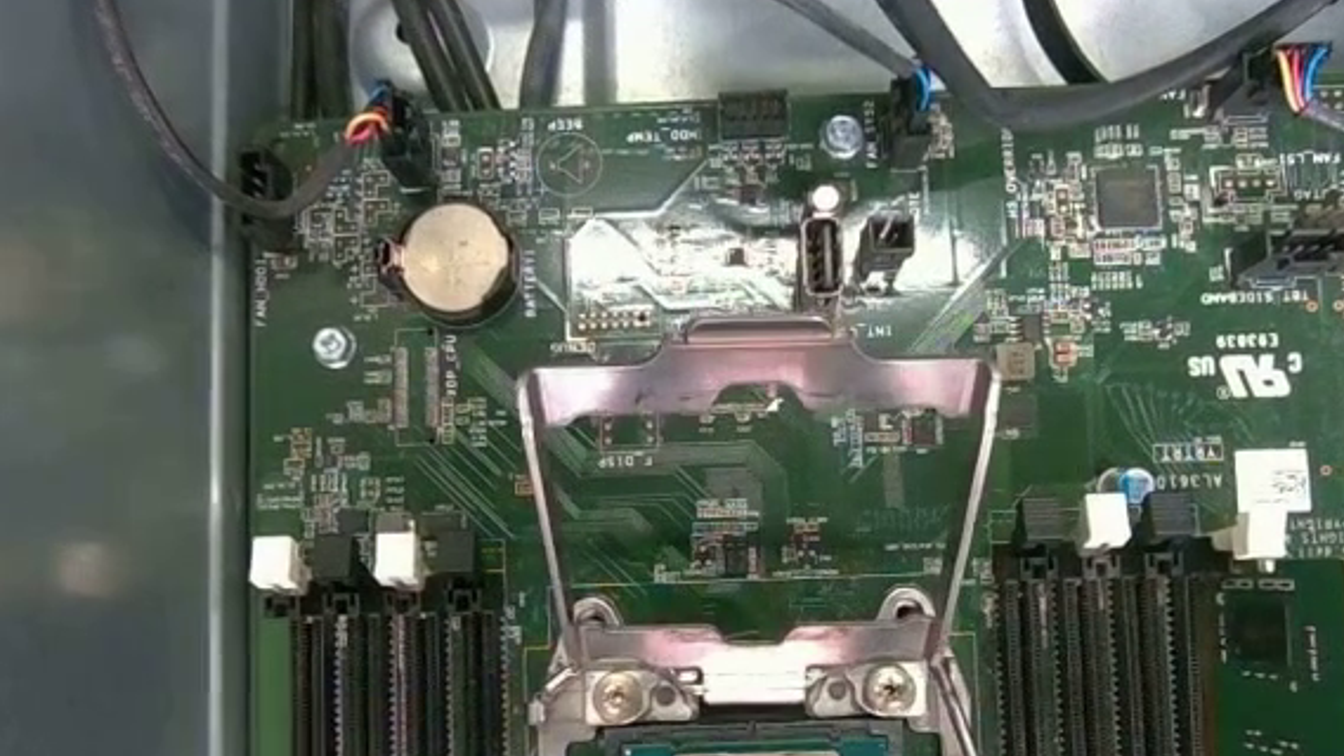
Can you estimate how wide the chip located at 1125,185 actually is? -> 0.4 inches.
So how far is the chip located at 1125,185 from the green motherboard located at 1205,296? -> 1.0 inches.
